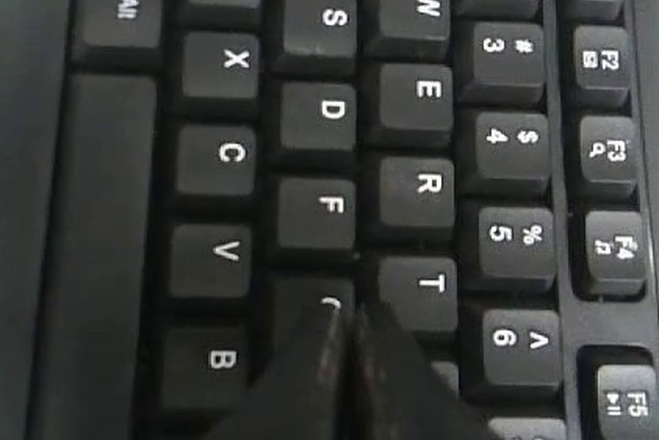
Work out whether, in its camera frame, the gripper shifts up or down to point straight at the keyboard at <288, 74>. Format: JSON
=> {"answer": "up"}
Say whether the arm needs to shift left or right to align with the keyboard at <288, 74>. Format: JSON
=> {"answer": "left"}
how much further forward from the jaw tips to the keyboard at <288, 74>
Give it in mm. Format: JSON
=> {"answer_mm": 48}
